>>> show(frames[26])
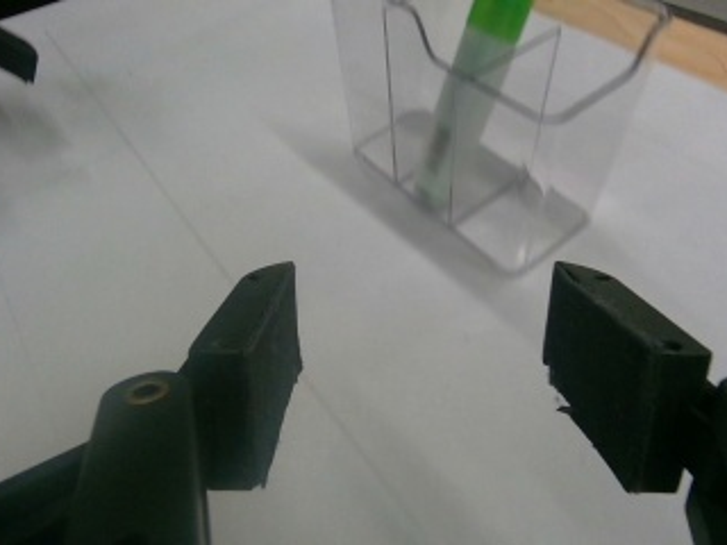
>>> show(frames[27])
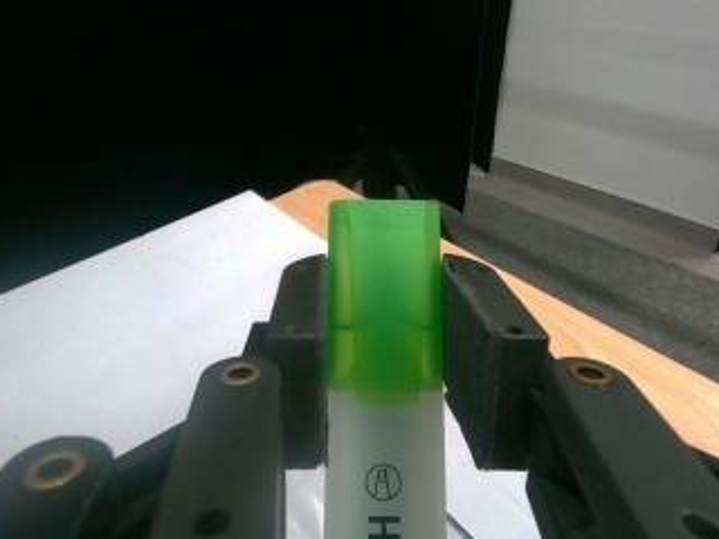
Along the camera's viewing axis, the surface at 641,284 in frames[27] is 1324 millimeters out.
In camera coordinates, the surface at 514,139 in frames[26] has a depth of 175 millimeters.
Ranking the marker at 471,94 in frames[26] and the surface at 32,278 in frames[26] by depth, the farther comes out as the surface at 32,278 in frames[26].
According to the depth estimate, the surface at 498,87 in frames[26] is 200 millimeters from the camera.
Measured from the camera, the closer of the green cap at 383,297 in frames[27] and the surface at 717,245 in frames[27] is the green cap at 383,297 in frames[27].
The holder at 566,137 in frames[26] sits 171 millimeters from the camera.
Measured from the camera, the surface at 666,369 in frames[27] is 331 millimeters away.
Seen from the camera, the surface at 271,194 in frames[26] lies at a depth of 274 millimeters.
